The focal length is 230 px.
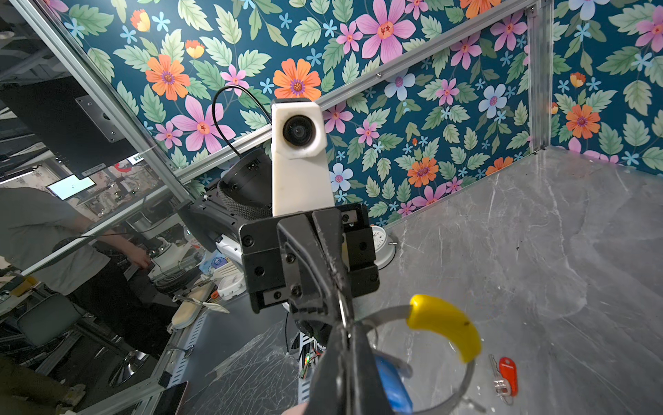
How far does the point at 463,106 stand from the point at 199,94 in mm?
709

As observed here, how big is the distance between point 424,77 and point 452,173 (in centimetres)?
30.0

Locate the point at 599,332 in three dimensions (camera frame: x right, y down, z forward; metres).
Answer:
(0.370, 0.183, 0.341)

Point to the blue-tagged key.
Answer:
(392, 388)

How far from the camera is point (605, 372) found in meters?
0.309

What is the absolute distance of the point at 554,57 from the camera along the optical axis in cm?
62.0

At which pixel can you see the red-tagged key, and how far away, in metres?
[505, 375], 0.346 metres

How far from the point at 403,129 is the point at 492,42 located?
0.306 metres

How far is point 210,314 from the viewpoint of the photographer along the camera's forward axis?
730mm

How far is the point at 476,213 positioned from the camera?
0.618m

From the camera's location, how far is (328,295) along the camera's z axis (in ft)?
0.339

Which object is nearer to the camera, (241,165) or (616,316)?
(241,165)

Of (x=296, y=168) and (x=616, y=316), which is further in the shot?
(x=616, y=316)

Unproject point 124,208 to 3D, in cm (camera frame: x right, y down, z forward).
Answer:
(-65.1, 2.1, 67.7)

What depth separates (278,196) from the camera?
7.03 inches

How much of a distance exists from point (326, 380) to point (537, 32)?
2.859 ft

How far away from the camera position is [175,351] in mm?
668

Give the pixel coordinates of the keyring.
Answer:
(462,386)

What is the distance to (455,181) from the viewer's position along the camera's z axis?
30.93 inches

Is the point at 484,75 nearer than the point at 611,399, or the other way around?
the point at 611,399
